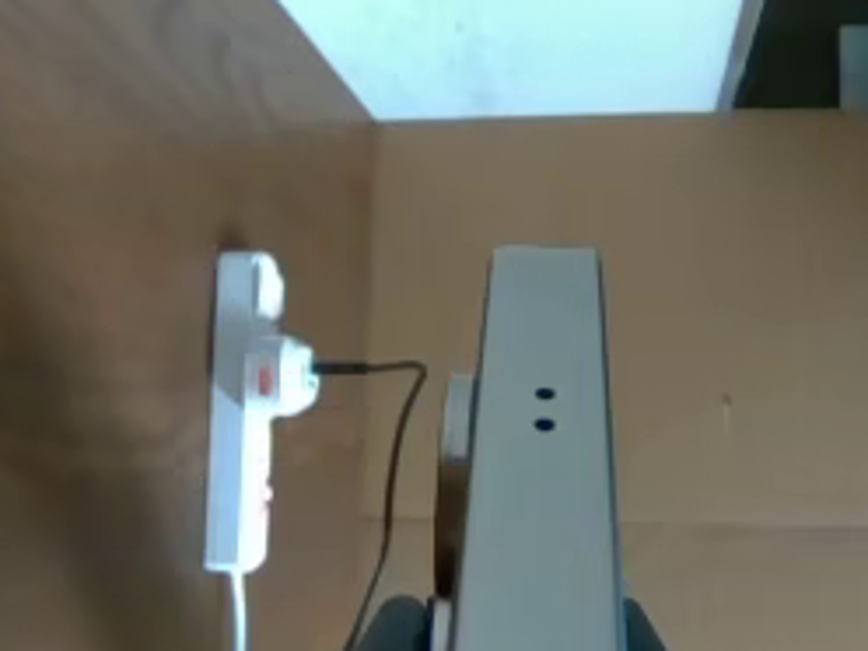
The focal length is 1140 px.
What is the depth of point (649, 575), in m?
1.08
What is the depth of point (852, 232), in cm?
111.5
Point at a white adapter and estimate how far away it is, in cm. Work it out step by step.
Location: (267, 362)
Edges: (256, 566), (268, 258)
Apparent size = √((268 - 256)² + (566 - 258)²) = 308 px
Physical size ≈ 20.2 cm
Distance = focal length × physical size / apparent size = 1140 × 20.2 / 308 = 74.8 cm
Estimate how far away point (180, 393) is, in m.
0.69
